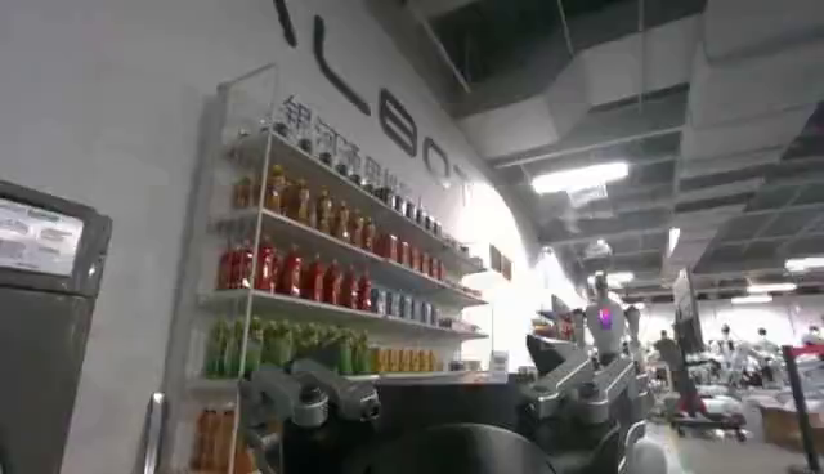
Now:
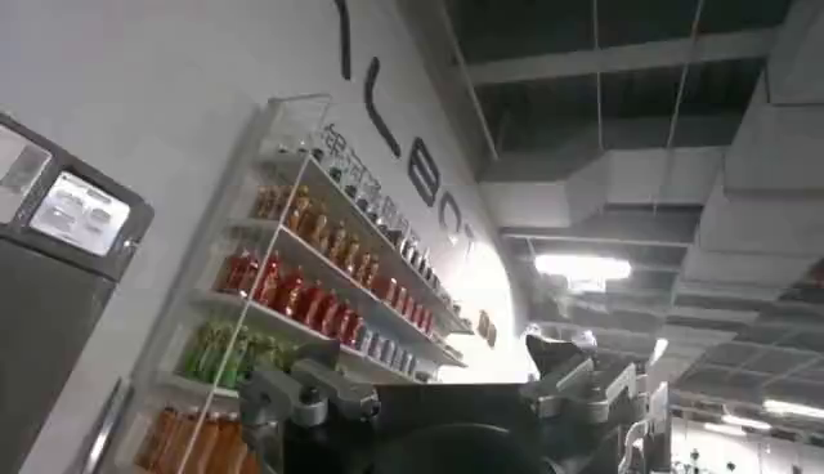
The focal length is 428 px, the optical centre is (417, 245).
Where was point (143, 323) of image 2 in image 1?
[158, 338]
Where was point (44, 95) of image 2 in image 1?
out of view
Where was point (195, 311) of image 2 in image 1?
[204, 313]
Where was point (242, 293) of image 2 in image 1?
[245, 284]
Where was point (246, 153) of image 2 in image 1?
[210, 147]
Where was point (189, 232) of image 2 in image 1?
[176, 239]
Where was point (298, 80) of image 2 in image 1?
[241, 58]
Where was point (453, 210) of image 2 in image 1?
[438, 154]
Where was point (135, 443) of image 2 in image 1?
[185, 449]
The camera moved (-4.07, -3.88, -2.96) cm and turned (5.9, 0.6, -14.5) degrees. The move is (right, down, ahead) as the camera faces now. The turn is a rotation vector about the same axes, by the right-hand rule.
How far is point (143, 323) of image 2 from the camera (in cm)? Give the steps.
Match in image 1: (158, 338)
Lens distortion: small
Corrected for the turn = (158, 338) rotated by (-5.9, -0.6, 14.5) degrees = (125, 314)
Shift in x = 125 - 143 = -18 px
Pixels from centre = 125 - 417 = -292 px
Depth = (focal length * move right - pixels from centre * move ahead) / shift = (428 * (-4.07) - (-292) * (-2.96)) / (-18) = (-1741.96 - 864.32) / (-18) = -2606.28 / (-18) = 144.8 cm
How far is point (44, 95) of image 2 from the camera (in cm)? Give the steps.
Match in image 1: out of view, so can't triangulate
Depth by eye ~ 123.9 cm
